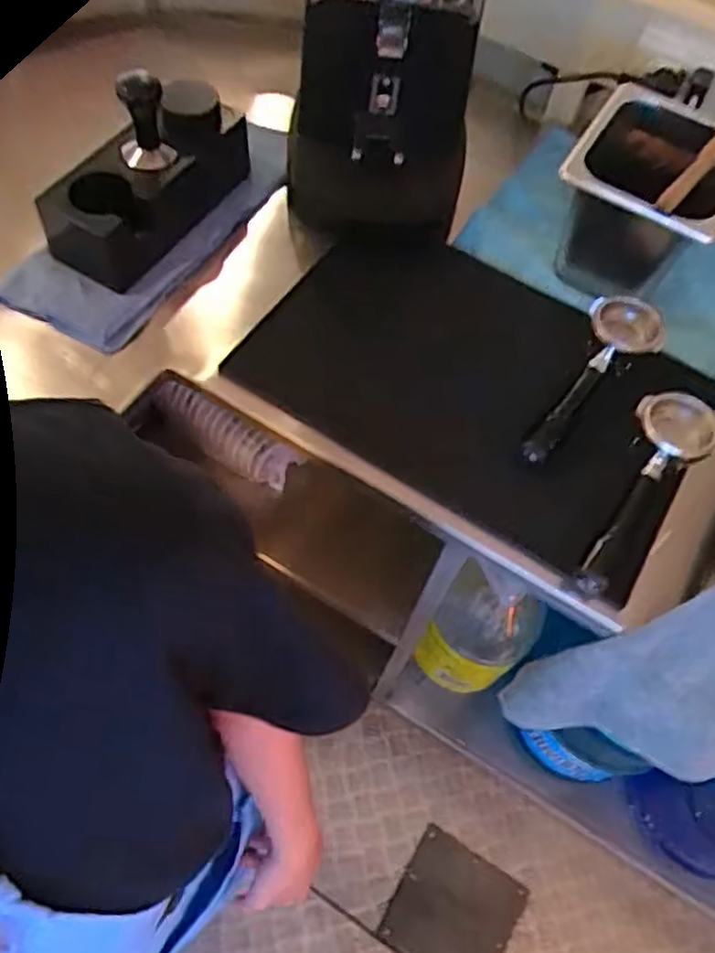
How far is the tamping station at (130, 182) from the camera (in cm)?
71.5
